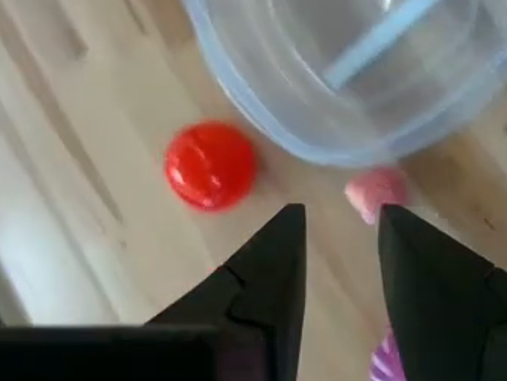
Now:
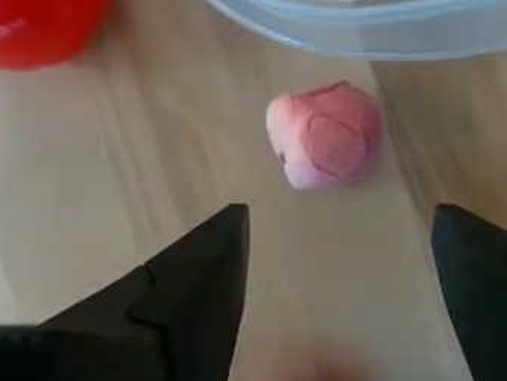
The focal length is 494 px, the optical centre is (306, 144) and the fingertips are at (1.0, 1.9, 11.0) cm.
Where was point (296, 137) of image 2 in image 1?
[362, 200]
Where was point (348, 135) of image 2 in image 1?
[386, 191]
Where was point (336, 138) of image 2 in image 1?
[381, 194]
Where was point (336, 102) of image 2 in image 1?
[376, 176]
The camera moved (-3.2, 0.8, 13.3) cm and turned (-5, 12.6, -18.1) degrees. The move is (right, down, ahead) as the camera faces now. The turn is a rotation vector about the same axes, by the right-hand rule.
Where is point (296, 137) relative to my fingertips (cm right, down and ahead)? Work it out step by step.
Same point in image 1: (362, 200)
Lens distortion: small
With the camera's turn undone = (362, 200) rotated by (5, -12.6, 18.1) degrees = (241, 155)
Shift in x = 241 - 296 = -55 px
Pixels from centre = 241 - 306 = -65 px
Depth = (focal length × move right - pixels from centre × move ahead) / shift = (494 × (-3.2) - (-65) × 13.3) / (-55) = (-1580.8 - (-864.5)) / (-55) = -716.3 / (-55) = 13.0 cm
Right of the camera = (x - centre x) × depth / focal length = (296 - 306) × 13.0 / 494 = -0.3 cm
Down from the camera = (y - centre y) × depth / focal length = (137 - 144) × 13.0 / 494 = -0.2 cm
From the fingertips = (right, down, depth) - fingertips = (-0.3, -0.2, 13.0) - (1.0, 1.9, 11.0) = (-1.3, -2.1, 2.0) cm
Between the fingers? no
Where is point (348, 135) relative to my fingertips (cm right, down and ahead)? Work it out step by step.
Same point in image 1: (386, 191)
Lens distortion: small
With the camera's turn undone = (386, 191) rotated by (5, -12.6, 18.1) degrees = (267, 153)
Shift in x = 267 - 348 = -81 px
Pixels from centre = 267 - 306 = -39 px
Depth = (focal length × move right - pixels from centre × move ahead) / shift = (494 × (-3.2) - (-39) × 13.3) / (-81) = (-1580.8 - (-518.7)) / (-81) = -1062.1 / (-81) = 13.1 cm
Right of the camera = (x - centre x) × depth / focal length = (348 - 306) × 13.1 / 494 = 1.1 cm
Down from the camera = (y - centre y) × depth / focal length = (135 - 144) × 13.1 / 494 = -0.2 cm
From the fingertips = (right, down, depth) - fingertips = (1.1, -0.2, 13.1) - (1.0, 1.9, 11.0) = (0.1, -2.1, 2.1) cm
Between the fingers? no
